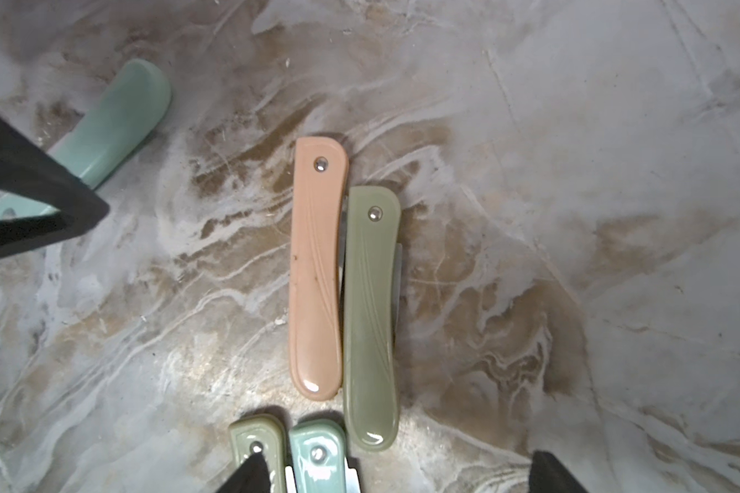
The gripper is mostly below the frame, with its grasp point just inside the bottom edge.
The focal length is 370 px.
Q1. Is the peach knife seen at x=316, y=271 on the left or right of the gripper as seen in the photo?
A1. Left

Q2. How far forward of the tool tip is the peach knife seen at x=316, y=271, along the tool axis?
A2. 2.7 inches

